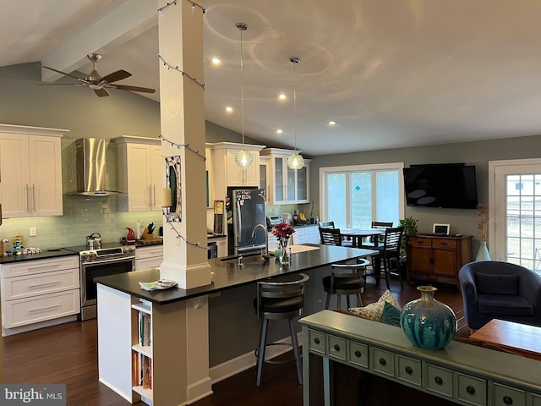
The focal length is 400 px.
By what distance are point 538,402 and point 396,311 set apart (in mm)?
1078

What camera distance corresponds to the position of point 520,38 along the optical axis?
11.9 feet

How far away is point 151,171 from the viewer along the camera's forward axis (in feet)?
20.0

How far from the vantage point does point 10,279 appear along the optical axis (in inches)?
181

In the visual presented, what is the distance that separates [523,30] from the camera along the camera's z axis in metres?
3.50

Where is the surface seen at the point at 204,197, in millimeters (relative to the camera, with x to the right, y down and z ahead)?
(-533, -44, 3238)

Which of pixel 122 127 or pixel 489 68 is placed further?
pixel 122 127

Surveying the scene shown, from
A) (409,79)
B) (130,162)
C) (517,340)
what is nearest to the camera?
(517,340)

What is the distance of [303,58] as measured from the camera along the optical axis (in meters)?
4.53

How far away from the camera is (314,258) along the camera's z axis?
4.23 metres

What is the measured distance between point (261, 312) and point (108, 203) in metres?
3.71

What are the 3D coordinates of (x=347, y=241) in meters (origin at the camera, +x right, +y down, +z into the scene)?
(1.41, 0.71, 7.46)

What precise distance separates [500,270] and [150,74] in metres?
5.17

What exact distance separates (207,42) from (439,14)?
241 centimetres

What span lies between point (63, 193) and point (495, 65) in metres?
5.50

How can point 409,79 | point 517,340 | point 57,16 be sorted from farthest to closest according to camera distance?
point 409,79 → point 57,16 → point 517,340

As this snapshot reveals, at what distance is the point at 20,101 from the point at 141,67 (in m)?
1.59

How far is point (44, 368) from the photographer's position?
3.73m

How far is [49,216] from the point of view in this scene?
5.29 m

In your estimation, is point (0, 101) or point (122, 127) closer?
point (0, 101)

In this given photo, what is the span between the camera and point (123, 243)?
5.87m

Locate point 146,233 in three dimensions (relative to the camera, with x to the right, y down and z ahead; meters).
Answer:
(-1.89, 0.47, 6.14)
